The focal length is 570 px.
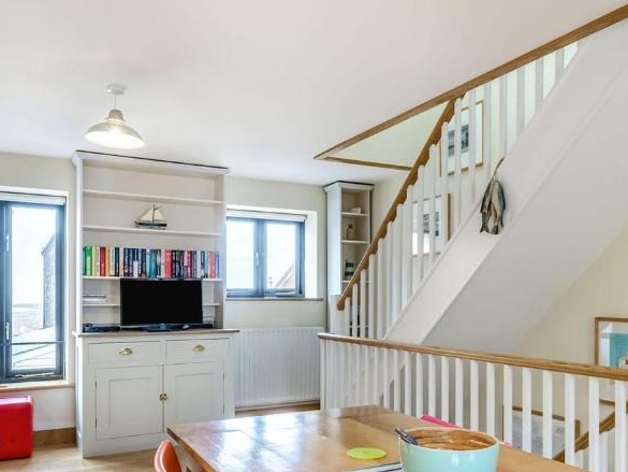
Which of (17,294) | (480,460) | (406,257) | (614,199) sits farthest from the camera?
(17,294)

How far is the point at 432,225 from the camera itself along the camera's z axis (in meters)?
3.69

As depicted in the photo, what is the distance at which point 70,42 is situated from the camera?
2.83m

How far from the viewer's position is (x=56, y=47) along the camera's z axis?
289 cm

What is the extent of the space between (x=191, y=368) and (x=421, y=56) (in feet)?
10.0

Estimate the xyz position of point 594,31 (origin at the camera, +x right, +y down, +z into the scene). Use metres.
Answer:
(1.26, -0.91, 2.63)

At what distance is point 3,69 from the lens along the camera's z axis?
3.16 meters

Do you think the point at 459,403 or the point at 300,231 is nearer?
the point at 459,403

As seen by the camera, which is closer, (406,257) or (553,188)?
(553,188)

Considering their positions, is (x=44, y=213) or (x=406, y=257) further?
(x=44, y=213)

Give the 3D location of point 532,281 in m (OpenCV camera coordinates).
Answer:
(1.46, 0.31, 3.73)

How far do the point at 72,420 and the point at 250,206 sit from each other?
2.53 metres

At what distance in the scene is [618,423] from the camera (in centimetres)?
209

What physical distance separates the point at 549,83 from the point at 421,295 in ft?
4.90

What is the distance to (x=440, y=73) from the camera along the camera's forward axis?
3.17 metres

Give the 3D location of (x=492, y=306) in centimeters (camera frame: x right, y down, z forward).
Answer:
(120, 48, 375)

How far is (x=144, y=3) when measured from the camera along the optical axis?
2.48 m

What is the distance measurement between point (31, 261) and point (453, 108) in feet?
12.2

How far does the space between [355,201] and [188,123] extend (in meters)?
2.53

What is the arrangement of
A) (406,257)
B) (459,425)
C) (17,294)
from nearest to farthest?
(459,425) → (406,257) → (17,294)

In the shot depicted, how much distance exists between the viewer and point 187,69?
3.14 meters

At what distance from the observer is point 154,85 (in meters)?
3.36

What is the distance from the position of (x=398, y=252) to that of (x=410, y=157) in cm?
159
